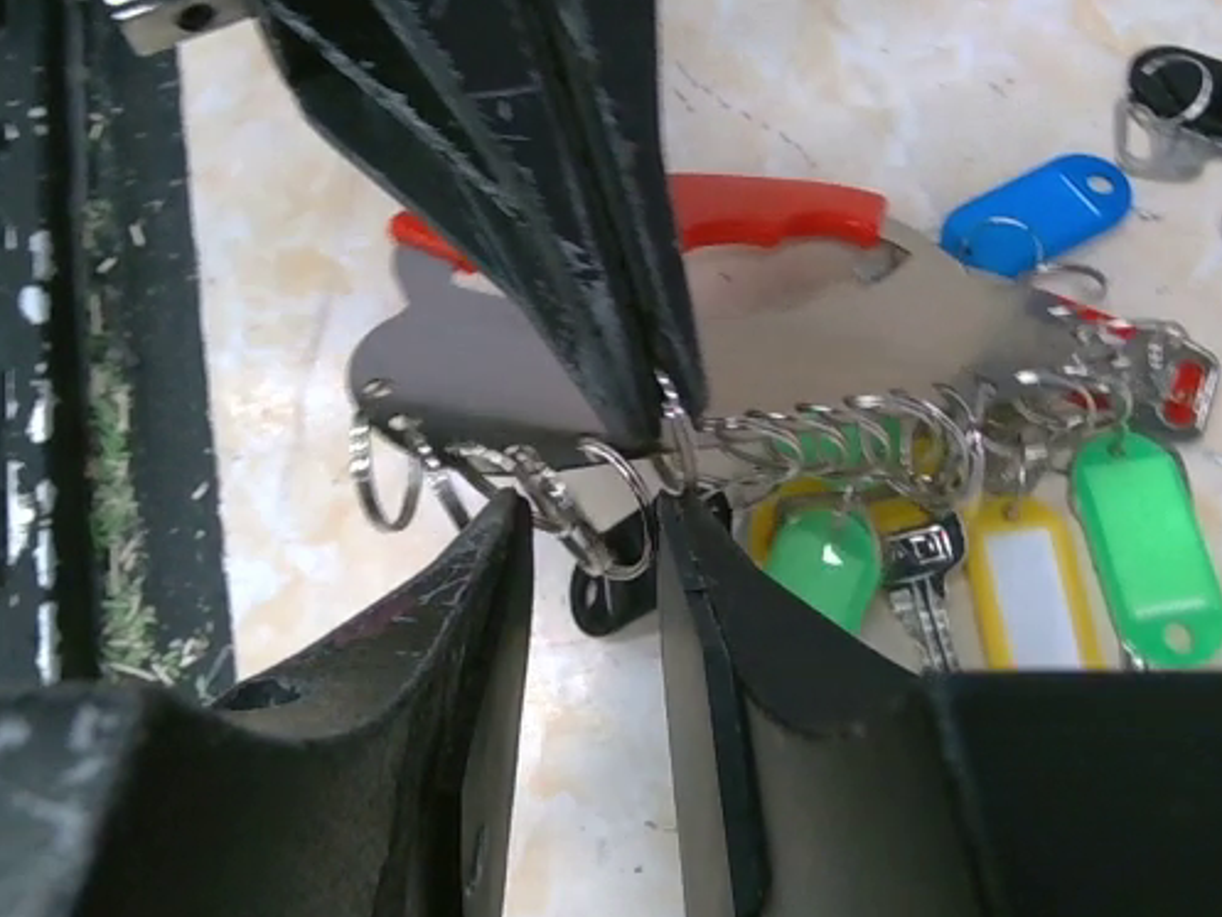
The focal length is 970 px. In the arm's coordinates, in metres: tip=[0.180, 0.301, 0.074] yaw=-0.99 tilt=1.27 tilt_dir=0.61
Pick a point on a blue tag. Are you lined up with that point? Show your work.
Blue tag: pixel (1048, 212)
Spot straight below the gripper: (632, 582)
Gap right in the picture ≈ 0.096 m
Gap up in the picture ≈ 0.081 m
Picture right, in the arm's axes = (cos(yaw), sin(yaw)) = (cos(-0.99), sin(-0.99)) = (0.549, -0.836)
Picture up, in the arm's axes = (-sin(yaw), cos(yaw)) = (0.836, 0.549)
Move = gap right × picture right + gap up × picture up = 0.096 × (0.549, -0.836) + 0.081 × (0.836, 0.549) = (0.120, -0.036) m
Target = tip + move = (0.180, 0.301) + (0.120, -0.036) = (0.300, 0.265) m
Length of the move = √(0.120² + (-0.036)²) = 0.125 m
Lined up (within 0.02 m)? 0.125 ≥ 0.02, so no
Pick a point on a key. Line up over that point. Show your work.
Key: pixel (923, 556)
Spot straight below the gripper: (632, 582)
Gap right in the picture ≈ 0.059 m
Gap up in the picture ≈ 0.002 m
Picture right, in the arm's axes = (cos(yaw), sin(yaw)) = (cos(-0.99), sin(-0.99)) = (0.549, -0.836)
Picture up, in the arm's axes = (-sin(yaw), cos(yaw)) = (0.836, 0.549)
Move = gap right × picture right + gap up × picture up = 0.059 × (0.549, -0.836) + 0.002 × (0.836, 0.549) = (0.034, -0.048) m
Target = tip + move = (0.180, 0.301) + (0.034, -0.048) = (0.214, 0.253) m
Length of the move = √(0.034² + (-0.048)²) = 0.059 m
Already lined up (within 0.02 m)? 0.059 ≥ 0.02, so no
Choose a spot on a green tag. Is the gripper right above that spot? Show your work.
Green tag: pixel (1129, 483)
Spot straight below the gripper: (632, 582)
Gap right in the picture ≈ 0.103 m
Gap up in the picture ≈ 0.017 m
Picture right, in the arm's axes = (cos(yaw), sin(yaw)) = (cos(-0.99), sin(-0.99)) = (0.549, -0.836)
Picture up, in the arm's axes = (-sin(yaw), cos(yaw)) = (0.836, 0.549)
Move = gap right × picture right + gap up × picture up = 0.103 × (0.549, -0.836) + 0.017 × (0.836, 0.549) = (0.071, -0.077) m
Target = tip + move = (0.180, 0.301) + (0.071, -0.077) = (0.251, 0.224) m
Length of the move = √(0.071² + (-0.077)²) = 0.105 m
Lined up (within 0.02 m)? 0.105 ≥ 0.02, so no
